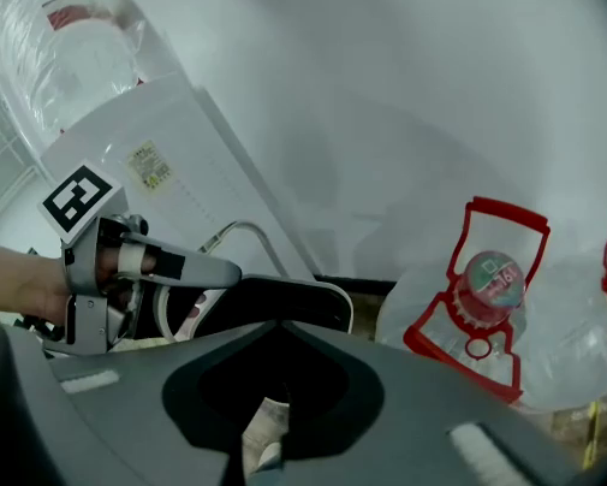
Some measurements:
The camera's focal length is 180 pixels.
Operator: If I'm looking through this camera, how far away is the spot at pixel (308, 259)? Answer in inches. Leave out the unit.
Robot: 24
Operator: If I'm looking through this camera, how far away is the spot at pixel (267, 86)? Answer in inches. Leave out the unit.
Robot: 9
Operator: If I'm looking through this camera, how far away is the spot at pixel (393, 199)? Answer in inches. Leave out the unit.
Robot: 13
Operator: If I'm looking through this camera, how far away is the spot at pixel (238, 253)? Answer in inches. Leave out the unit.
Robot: 14
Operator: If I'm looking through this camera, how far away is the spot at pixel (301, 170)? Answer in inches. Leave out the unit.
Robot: 13
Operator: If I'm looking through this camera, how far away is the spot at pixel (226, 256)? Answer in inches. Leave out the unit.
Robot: 13
